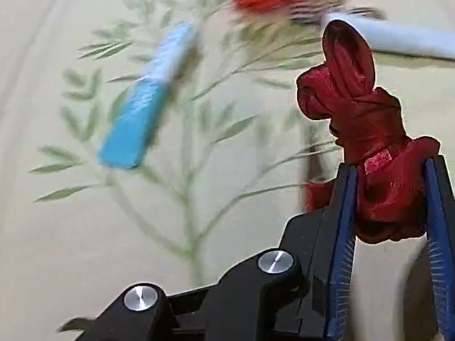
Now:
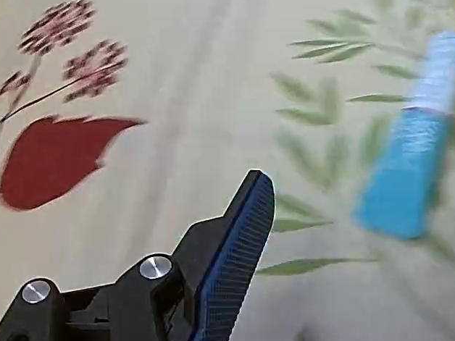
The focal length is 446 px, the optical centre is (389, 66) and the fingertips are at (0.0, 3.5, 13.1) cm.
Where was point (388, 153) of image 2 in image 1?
[121, 112]
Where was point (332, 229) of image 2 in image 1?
[84, 167]
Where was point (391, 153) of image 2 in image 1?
[123, 112]
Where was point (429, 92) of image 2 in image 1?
[154, 67]
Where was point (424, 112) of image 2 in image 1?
[149, 81]
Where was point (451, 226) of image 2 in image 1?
[160, 159]
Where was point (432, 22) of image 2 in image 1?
[178, 20]
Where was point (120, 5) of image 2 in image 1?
out of view
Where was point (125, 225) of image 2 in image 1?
out of view
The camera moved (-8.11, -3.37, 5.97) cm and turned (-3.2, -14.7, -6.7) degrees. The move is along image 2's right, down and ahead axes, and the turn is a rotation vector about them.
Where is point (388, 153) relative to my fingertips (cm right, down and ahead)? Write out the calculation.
In image 1: (121, 112)
Lens distortion: too large to triangulate
Depth ≈ 16.2 cm
Right of the camera = (x - centre x) · depth / focal length = (388 - 389) · 16.2 / 446 = 0.0 cm
Down from the camera = (y - centre y) · depth / focal length = (153 - 66) · 16.2 / 446 = 3.2 cm
From the fingertips = (right, down, depth) - fingertips = (0.0, 3.2, 16.2) - (0.0, 3.5, 13.1) = (0.0, -0.3, 3.1) cm
Between the fingers? no
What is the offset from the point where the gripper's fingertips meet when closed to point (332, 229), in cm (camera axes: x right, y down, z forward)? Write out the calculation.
In image 1: (84, 167)
Lens distortion: noticeable, but triangulation still works here
Corrected for the turn = (84, 167) rotated by (3.2, 14.7, 6.7) degrees = (224, 105)
Parallax in y = 105 - 229 = -124 px
Pixels from centre = 105 - 66 = 39 px
Depth = (focal length · move down - pixels from centre · move ahead) / parallax = (446 · (-3.37) - 39 · 5.97) / (-124) = (-1503.02 - 232.83) / (-124) = -1735.85 / (-124) = 14.0 cm
Right of the camera ≈ -1.9 cm
Down from the camera ≈ 5.4 cm
From the fingertips = (right, down, depth) - fingertips = (-1.9, 5.4, 14.0) - (0.0, 3.5, 13.1) = (-1.9, 1.9, 0.9) cm
Between the fingers? no
